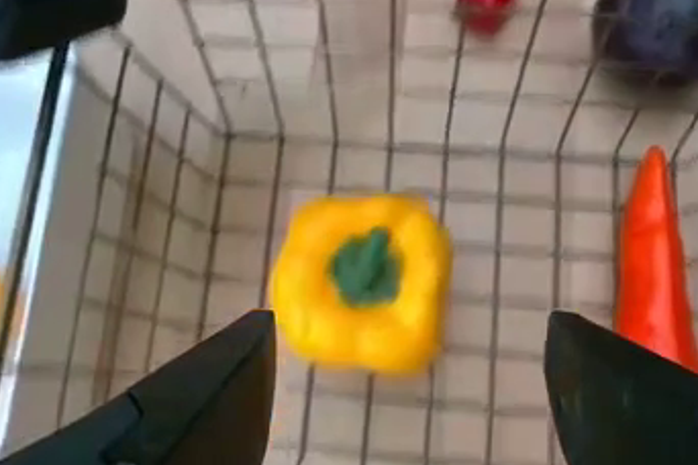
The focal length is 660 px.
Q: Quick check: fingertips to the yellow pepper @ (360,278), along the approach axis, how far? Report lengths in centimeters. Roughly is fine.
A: 13 centimeters.
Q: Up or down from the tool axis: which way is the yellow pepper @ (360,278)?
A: Down.
